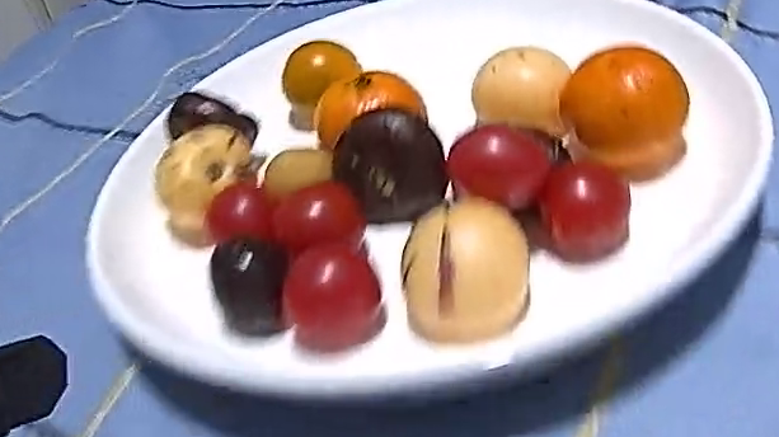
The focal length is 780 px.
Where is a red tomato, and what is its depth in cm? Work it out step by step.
Position in the image: (585, 202)
Edge pixels: (585, 161), (585, 261)
Apparent size = 261 - 161 = 100 px
Actual size ≈ 3.2 cm
Distance from the camera = focal length * actual size / apparent size = 780 * 3.2 / 100 = 25.0 cm
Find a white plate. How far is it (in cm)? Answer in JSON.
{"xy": [436, 36], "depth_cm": 37.0}
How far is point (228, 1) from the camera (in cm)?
53.6
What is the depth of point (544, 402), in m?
0.23
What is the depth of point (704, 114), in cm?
28.2
